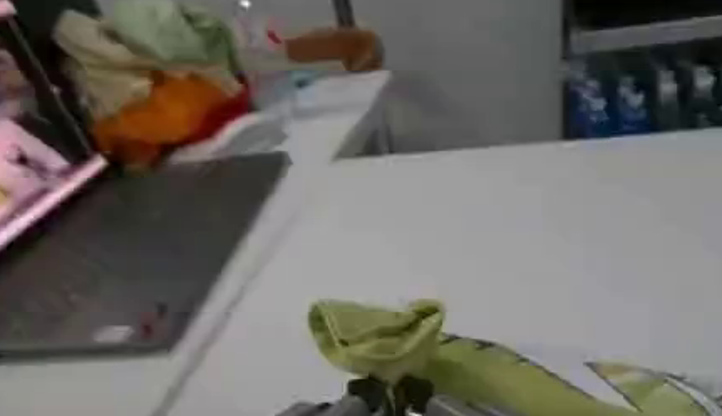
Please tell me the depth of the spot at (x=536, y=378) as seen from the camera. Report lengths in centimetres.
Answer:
29.6 cm
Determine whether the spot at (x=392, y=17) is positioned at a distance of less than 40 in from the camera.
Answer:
no
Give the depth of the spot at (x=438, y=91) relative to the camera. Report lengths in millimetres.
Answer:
1931 mm
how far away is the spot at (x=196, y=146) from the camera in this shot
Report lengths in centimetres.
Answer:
82.7 cm
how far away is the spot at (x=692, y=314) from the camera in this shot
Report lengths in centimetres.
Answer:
33.6 cm
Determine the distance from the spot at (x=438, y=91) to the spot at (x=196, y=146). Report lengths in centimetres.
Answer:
125.3 cm
